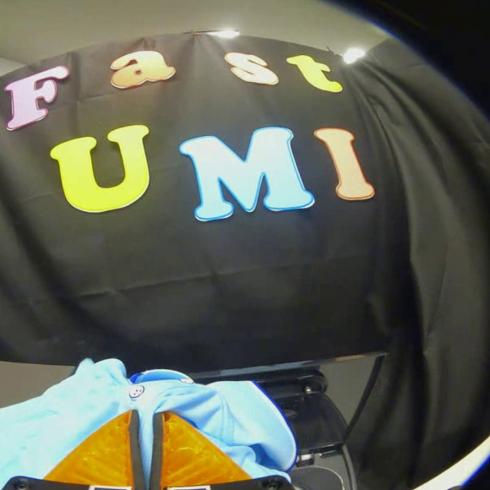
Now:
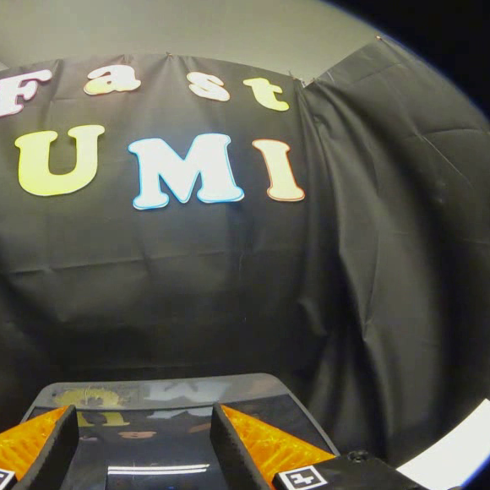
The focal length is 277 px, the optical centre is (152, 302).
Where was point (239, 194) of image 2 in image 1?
[309, 200]
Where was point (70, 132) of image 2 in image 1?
[110, 136]
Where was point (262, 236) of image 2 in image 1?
[332, 242]
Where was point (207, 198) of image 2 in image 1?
[275, 205]
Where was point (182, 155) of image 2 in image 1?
[241, 155]
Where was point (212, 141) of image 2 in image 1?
[272, 136]
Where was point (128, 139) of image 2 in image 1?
[178, 139]
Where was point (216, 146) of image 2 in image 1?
[278, 142]
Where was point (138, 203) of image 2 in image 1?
[200, 213]
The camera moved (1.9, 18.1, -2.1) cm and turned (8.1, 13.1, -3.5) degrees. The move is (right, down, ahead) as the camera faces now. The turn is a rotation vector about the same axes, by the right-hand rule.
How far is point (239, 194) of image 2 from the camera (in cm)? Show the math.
Match in image 1: (309, 200)
Lens distortion: too large to triangulate
Depth ≈ 80.5 cm
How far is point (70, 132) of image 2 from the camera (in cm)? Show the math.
Match in image 1: (110, 136)
Lens distortion: too large to triangulate
Depth ≈ 77.5 cm
